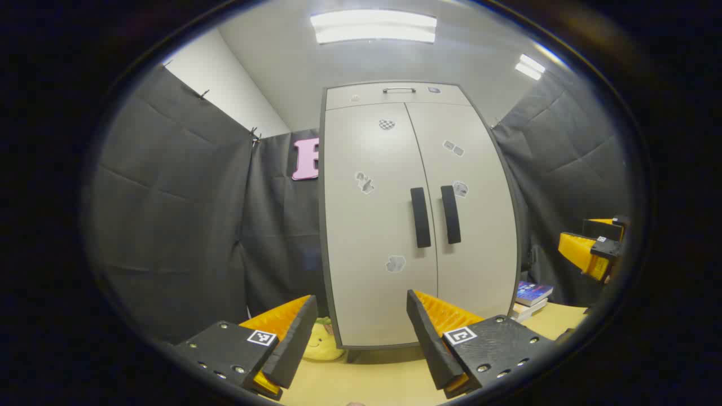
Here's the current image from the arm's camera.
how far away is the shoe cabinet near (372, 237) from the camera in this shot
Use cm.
approx. 40.9cm
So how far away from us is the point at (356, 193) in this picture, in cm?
approx. 43.3cm
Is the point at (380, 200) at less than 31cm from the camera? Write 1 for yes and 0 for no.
0
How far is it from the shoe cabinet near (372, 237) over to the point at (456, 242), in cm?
approx. 18.9cm
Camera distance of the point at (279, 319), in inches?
approx. 3.6in
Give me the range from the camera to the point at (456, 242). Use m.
approx. 0.328m
